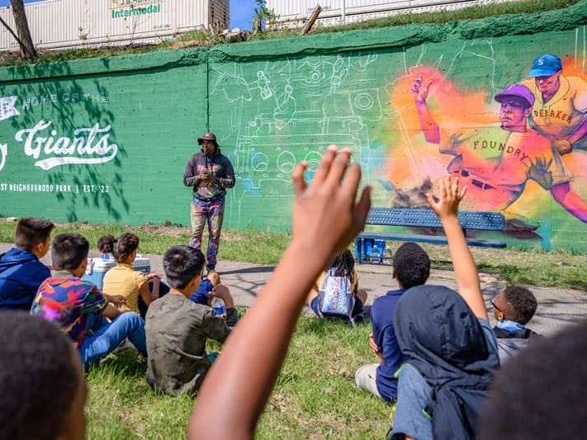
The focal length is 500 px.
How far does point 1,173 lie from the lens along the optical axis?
14.0 metres

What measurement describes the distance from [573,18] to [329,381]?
8521 millimetres

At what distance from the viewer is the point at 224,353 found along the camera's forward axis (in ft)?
2.55

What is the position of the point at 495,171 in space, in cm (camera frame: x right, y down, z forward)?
(382, -92, 938)

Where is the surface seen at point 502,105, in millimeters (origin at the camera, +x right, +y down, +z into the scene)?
(3938, -2163, 9375)

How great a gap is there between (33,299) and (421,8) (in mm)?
16542

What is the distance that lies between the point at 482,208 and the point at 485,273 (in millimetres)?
2492

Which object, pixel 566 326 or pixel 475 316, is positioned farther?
pixel 475 316

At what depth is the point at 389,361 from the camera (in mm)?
3081

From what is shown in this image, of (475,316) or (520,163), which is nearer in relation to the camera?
(475,316)

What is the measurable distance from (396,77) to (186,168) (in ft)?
16.8

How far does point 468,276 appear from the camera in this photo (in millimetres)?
2185

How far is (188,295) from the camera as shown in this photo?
360cm

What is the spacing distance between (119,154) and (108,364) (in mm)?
9731

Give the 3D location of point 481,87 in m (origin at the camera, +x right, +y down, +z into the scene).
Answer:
(3.60, -2.54, 9.52)

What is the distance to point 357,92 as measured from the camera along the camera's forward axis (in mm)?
10484

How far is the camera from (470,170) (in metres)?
9.57

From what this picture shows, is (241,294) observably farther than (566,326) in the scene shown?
Yes

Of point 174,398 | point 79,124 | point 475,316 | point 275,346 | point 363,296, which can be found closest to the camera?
point 275,346

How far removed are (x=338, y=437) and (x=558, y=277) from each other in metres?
5.35

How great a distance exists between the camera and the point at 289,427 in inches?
119

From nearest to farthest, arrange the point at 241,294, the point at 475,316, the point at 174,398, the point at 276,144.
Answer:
1. the point at 475,316
2. the point at 174,398
3. the point at 241,294
4. the point at 276,144

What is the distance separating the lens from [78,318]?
10.5 ft
